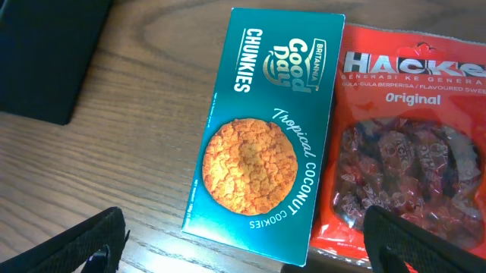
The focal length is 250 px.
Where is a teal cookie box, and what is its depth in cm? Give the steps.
Location: (274, 87)
Edge pixels: (207, 120), (325, 140)
Span in pixels = sqrt((325 - 207)**2 + (140 - 120)**2) = 120 px
Actual span ~ 7.7 cm
Depth = focal length * actual span / span in pixels = 250 * 7.7 / 120 = 16.0 cm
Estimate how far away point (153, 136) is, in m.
0.221
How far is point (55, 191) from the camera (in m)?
0.233
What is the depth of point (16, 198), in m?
0.241
